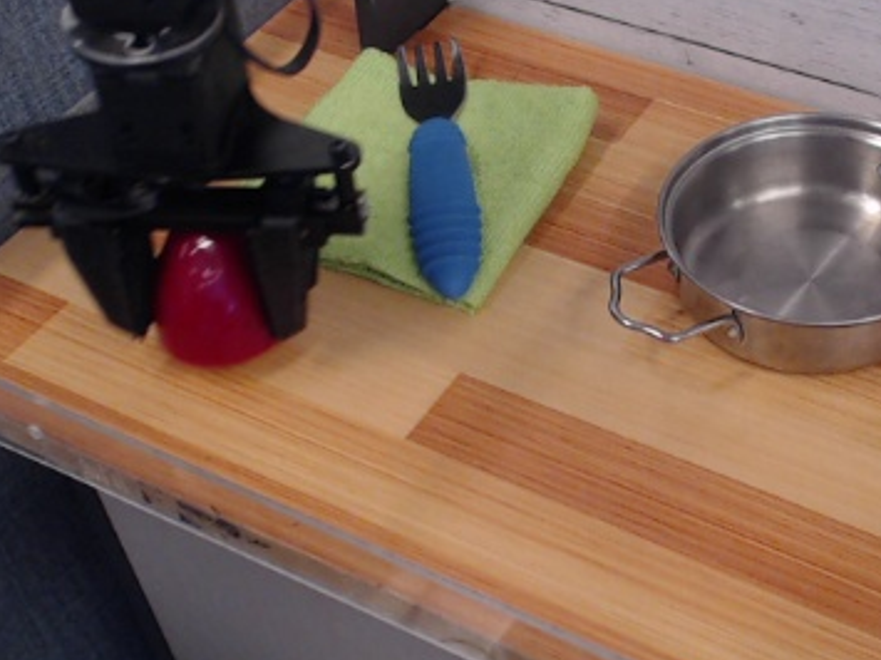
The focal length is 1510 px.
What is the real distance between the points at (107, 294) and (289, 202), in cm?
6.6
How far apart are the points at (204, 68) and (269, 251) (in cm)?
5.9
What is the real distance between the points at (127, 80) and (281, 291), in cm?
8.0
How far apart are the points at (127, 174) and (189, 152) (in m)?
0.021
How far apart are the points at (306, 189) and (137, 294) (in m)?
0.072
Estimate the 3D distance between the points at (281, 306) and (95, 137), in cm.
7.2
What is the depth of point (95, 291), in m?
0.452
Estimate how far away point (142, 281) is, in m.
0.470
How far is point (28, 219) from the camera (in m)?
0.443
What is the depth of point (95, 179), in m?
0.438
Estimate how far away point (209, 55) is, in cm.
41.1
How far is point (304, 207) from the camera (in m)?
0.434
